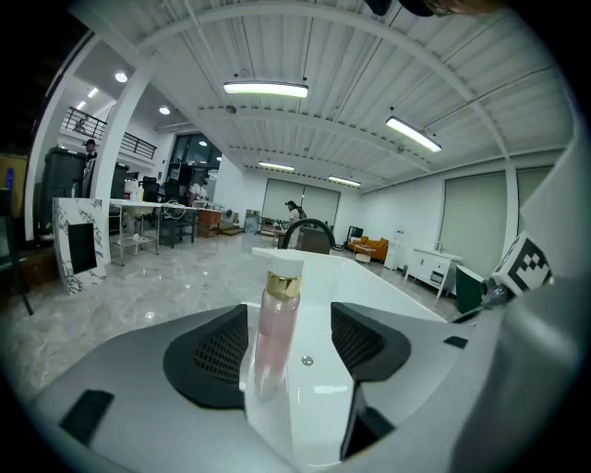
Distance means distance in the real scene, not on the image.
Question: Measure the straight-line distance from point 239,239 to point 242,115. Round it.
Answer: Somewhere around 3.2 metres.

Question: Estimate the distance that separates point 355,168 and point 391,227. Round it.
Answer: ~2.3 metres

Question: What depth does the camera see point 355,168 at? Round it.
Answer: Depth: 4.1 metres.

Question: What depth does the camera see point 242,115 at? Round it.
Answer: Around 2.1 metres.

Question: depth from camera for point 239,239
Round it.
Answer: Maybe 4.1 metres.

